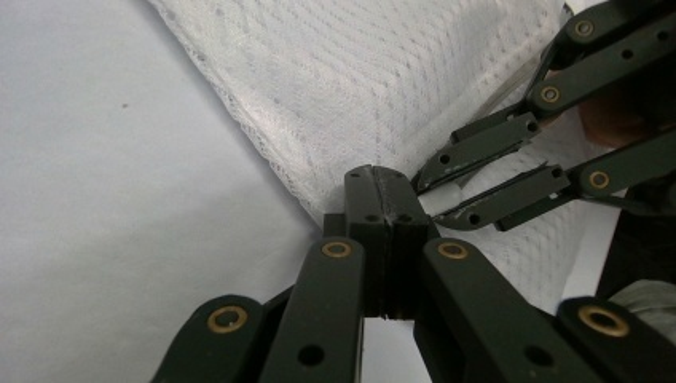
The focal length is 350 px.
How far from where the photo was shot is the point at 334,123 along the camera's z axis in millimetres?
113

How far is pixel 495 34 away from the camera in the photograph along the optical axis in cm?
16.3

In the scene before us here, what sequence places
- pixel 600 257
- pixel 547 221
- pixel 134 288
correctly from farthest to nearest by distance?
pixel 600 257
pixel 547 221
pixel 134 288

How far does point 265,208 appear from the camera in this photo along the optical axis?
0.324 ft

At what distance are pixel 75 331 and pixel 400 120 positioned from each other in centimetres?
11.0

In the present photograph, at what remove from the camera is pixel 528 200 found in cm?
10.4

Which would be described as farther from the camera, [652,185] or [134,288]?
[652,185]

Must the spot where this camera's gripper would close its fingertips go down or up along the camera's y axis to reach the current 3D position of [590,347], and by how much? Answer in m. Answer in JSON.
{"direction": "down", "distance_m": 0.020}

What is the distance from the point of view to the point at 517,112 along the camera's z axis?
0.112 m

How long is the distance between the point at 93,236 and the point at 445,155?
99 mm

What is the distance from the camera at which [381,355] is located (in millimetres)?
108

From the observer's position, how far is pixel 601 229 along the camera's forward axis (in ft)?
0.685

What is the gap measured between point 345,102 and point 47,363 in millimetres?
100

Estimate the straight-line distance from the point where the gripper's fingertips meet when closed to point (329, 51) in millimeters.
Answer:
52

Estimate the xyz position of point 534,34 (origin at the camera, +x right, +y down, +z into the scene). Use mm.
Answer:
(100, -80, 175)

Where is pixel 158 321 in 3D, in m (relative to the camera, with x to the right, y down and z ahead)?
(-0.042, 0.030, 0.080)

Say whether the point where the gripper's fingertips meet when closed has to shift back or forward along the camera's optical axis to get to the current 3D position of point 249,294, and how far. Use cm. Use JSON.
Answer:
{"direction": "back", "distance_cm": 2.0}

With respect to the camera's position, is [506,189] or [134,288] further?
[506,189]

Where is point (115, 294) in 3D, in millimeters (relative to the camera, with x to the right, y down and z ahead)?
(-50, 23, 77)

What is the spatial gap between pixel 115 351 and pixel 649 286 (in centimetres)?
42.2

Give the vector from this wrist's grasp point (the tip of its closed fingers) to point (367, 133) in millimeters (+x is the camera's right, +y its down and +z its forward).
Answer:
(0, -22, 7)

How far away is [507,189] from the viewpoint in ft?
0.345

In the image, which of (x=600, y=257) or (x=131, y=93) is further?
(x=600, y=257)

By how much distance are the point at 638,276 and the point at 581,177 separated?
35.0 cm

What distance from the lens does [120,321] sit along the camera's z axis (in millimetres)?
76

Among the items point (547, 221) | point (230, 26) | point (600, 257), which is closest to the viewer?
point (230, 26)

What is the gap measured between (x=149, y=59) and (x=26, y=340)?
0.069 m
